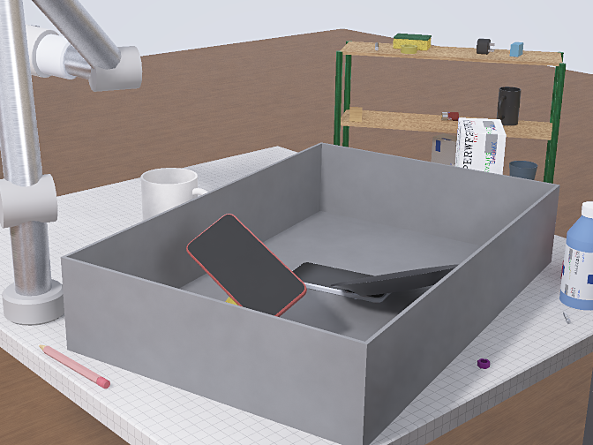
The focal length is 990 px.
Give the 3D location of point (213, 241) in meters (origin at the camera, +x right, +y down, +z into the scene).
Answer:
(-0.101, 0.023, 1.213)

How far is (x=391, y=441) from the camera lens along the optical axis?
1.015 metres

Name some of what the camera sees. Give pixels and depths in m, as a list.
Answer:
- pencil (76, 366): 1.132 m
- bottle (587, 260): 1.294 m
- plate (396, 282): 1.222 m
- phone (245, 267): 1.188 m

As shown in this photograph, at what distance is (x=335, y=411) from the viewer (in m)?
0.997

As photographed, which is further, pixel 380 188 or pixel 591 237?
pixel 380 188

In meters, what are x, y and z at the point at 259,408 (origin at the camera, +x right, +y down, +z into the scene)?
(-0.039, 0.197, 1.051)

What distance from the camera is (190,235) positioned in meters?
1.354

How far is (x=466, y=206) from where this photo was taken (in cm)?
151.9

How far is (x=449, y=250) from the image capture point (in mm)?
1505

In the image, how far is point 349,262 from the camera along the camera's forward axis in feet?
4.764

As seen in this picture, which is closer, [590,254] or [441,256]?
[590,254]

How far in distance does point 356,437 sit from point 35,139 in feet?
1.771

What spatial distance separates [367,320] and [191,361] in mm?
279

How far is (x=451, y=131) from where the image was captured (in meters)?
2.942

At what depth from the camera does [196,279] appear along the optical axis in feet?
4.546

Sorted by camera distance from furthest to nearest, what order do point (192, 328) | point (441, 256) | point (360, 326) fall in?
point (441, 256) → point (360, 326) → point (192, 328)

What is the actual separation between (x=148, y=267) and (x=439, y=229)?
49.7 cm

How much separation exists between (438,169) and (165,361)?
60.4 centimetres
